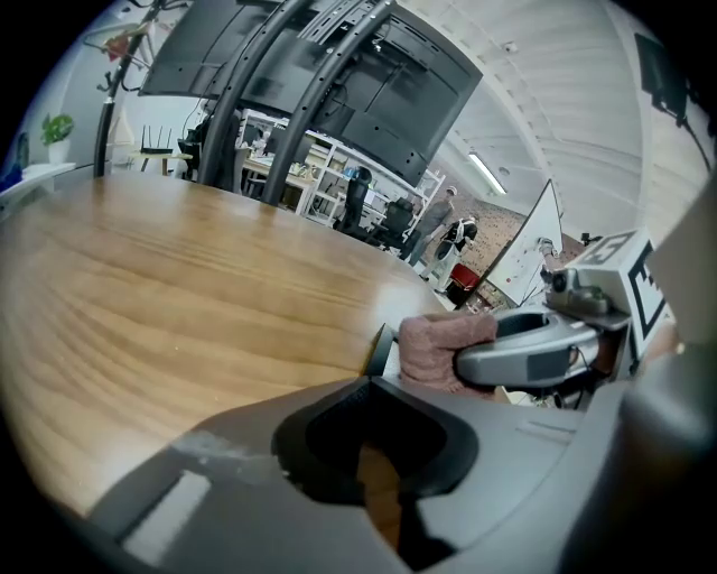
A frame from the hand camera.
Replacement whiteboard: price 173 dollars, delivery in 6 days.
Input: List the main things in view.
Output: Wooden table, large screen, whiteboard, potted plant, chairs, shelves, people, grey gripper parts
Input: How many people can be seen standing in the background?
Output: Two people can be seen in the background.
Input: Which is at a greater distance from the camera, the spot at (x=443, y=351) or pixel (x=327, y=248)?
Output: pixel (x=327, y=248)
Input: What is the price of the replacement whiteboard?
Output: The replacement whiteboard costs 173 dollars.
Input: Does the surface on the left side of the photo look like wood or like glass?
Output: It looks like wood, with a visible grain.
